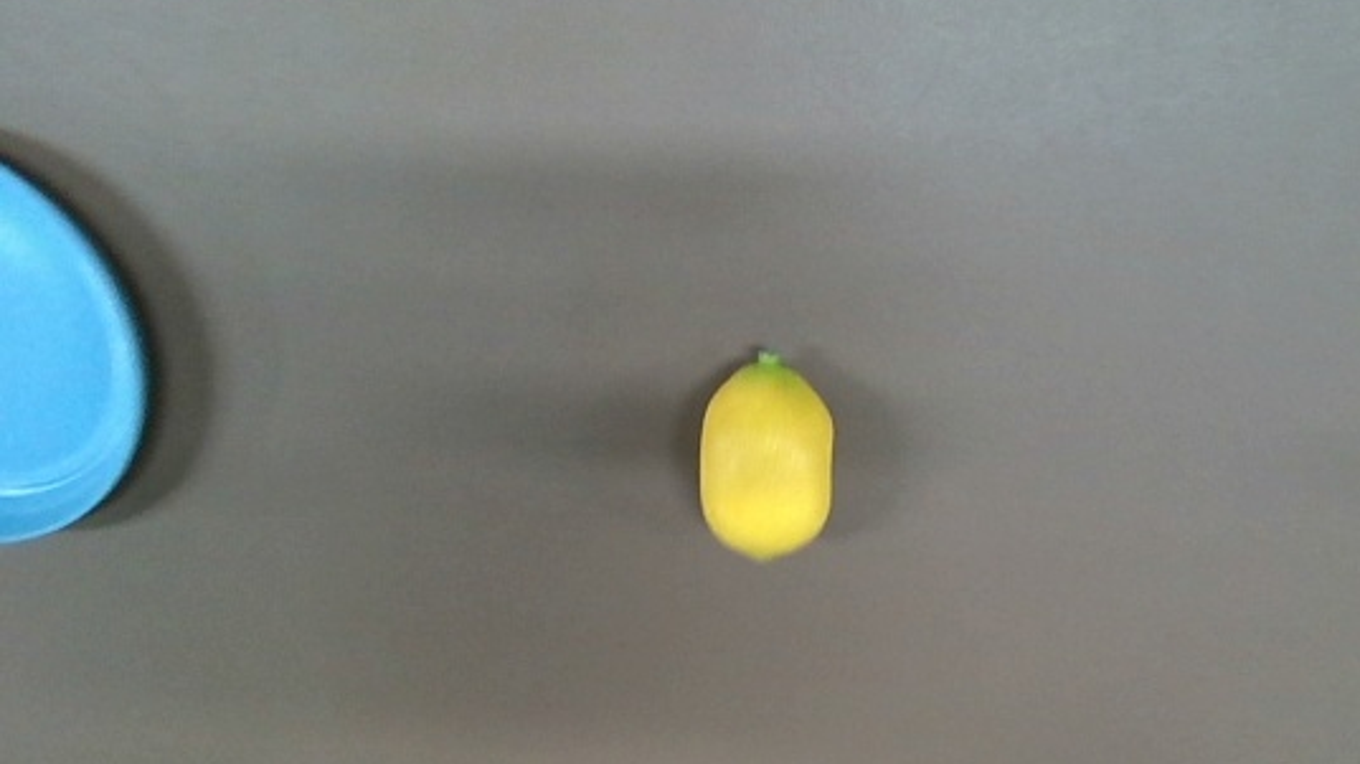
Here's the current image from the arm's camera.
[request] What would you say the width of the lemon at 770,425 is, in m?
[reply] About 0.056m
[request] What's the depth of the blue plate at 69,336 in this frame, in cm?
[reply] About 45.1cm
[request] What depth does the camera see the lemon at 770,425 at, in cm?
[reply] About 41.1cm
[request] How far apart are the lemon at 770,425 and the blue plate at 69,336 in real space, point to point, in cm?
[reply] About 33.3cm
